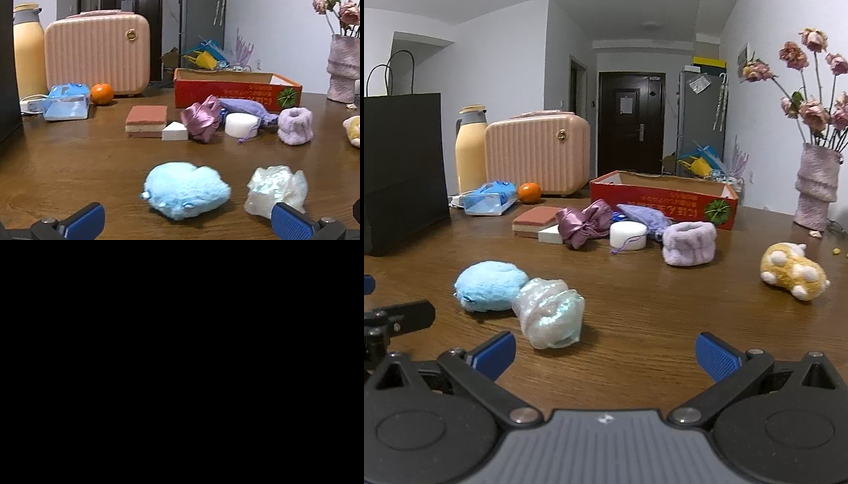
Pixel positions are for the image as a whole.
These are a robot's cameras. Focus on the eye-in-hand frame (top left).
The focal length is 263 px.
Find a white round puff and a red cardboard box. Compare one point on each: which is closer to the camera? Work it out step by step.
White round puff: pixel (240, 124), depth ≈ 46.1 cm
Red cardboard box: pixel (237, 90), depth ≈ 62.3 cm
Depths: 46.1 < 62.3
Answer: white round puff
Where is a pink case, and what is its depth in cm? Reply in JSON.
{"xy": [97, 53], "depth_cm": 66.4}
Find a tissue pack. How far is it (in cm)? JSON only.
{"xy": [66, 106], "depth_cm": 52.3}
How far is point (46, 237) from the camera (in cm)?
7.9
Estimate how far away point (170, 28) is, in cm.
466.5
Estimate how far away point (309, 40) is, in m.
1.353
